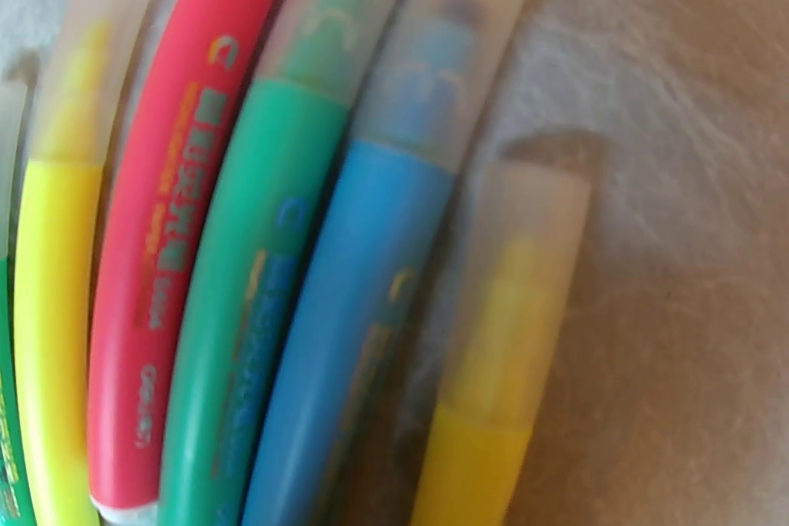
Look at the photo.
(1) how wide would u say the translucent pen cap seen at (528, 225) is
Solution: about 1.5 cm
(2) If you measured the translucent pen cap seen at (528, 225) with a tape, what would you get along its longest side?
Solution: about 3.8 cm
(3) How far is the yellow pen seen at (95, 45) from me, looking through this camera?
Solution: about 7.1 cm
